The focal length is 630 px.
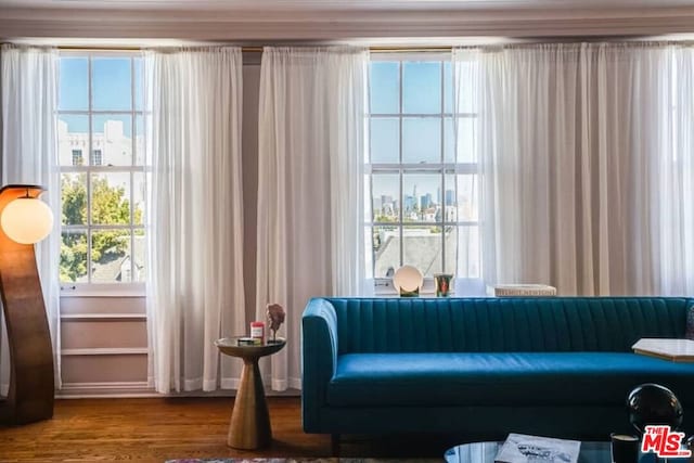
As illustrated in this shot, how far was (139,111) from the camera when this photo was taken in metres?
4.62

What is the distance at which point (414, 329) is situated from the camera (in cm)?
389

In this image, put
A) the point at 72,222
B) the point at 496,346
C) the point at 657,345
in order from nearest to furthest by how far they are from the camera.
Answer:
the point at 657,345 < the point at 496,346 < the point at 72,222

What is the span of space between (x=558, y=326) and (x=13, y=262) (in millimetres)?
3393

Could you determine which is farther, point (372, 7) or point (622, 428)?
point (372, 7)

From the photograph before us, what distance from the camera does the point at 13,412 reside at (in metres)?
3.87

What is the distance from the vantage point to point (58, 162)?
4484mm

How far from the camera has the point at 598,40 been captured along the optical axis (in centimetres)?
450

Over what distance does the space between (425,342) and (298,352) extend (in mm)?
1048

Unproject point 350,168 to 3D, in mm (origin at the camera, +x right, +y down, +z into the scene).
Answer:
(27, -447, 4484)

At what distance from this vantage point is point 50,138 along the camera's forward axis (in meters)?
4.43

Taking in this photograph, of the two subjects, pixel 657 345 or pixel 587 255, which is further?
pixel 587 255

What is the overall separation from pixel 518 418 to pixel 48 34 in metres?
3.90

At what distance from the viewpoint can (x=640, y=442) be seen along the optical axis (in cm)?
227

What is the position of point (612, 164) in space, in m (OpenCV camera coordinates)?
(1.89, -0.48, 4.50)

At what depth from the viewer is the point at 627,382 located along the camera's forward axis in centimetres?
321

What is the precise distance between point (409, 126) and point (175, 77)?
5.65 feet

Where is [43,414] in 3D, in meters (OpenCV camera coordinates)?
(-1.91, 1.15, 3.97)

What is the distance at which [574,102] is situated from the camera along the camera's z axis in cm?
450

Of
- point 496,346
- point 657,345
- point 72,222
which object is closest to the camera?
point 657,345

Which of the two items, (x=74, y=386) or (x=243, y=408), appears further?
(x=74, y=386)

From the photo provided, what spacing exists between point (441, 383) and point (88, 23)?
338cm

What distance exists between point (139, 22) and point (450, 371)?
3143mm
